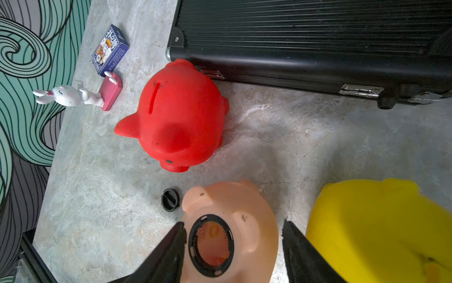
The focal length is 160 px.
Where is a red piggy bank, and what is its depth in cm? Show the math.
Pixel: (176, 123)
Endpoints: (152, 157), (209, 79)
Size in pixels = √((209 - 152)² + (157 - 79)²) = 97 px
True size ≈ 10.3 cm
Depth = focal length · true size / size in pixels = 160 · 10.3 / 97 = 17.0 cm
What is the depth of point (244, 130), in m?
0.227
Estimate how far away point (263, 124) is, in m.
0.217
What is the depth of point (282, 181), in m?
0.203
